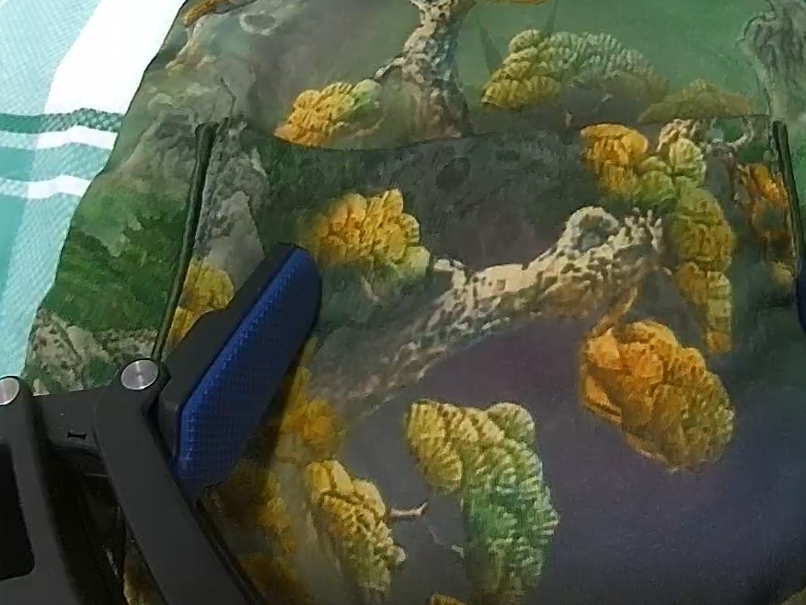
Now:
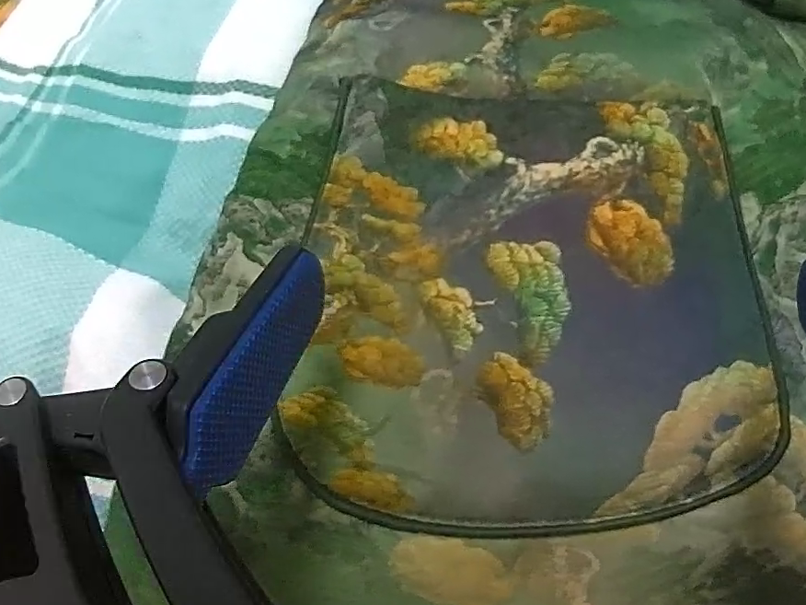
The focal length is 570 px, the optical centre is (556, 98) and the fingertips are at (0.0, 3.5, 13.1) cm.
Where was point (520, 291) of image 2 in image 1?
[466, 493]
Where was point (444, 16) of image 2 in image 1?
out of view
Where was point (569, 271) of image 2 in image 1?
[552, 457]
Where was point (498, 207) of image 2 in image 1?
[422, 341]
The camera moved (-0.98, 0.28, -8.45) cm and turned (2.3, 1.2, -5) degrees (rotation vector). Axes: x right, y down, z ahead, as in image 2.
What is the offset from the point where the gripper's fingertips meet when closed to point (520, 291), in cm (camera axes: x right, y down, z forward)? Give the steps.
Match in image 1: (466, 493)
Lens distortion: too large to triangulate
Estimated depth: about 13.9 cm
Right of the camera: about -0.9 cm
Down from the camera: about 4.9 cm
From the fingertips = (right, down, depth) - fingertips = (-0.9, 4.9, 13.9) - (0.0, 3.5, 13.1) = (-0.9, 1.4, 0.8) cm
Would the fingertips close on that exact spot? maybe
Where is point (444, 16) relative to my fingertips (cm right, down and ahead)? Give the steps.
Match in image 1: out of view, so can't triangulate
Estimated depth: about 20.9 cm
Right of the camera = (x - centre x) * depth / focal length = (444 - 556) * 20.9 / 570 = -4.1 cm
Down from the camera = (y - centre y) * depth / focal length = (16 - 98) * 20.9 / 570 = -3.0 cm
From the fingertips = (right, down, depth) - fingertips = (-4.1, -3.0, 20.9) - (0.0, 3.5, 13.1) = (-4.1, -6.5, 7.8) cm
Would the fingertips close on that exact spot? no
